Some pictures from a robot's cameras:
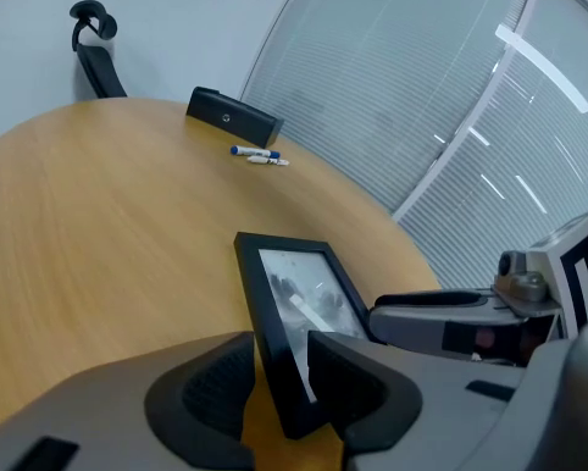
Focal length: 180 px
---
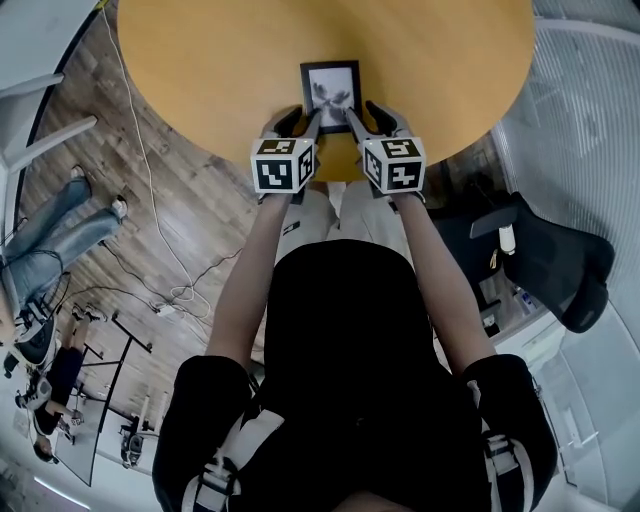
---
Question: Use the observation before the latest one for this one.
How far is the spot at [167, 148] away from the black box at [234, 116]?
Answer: 24.5 cm

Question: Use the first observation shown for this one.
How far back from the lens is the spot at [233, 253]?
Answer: 15.6 cm

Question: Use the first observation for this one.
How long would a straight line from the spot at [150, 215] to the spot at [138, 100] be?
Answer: 55.6 cm

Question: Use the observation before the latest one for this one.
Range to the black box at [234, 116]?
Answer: 41.3 cm

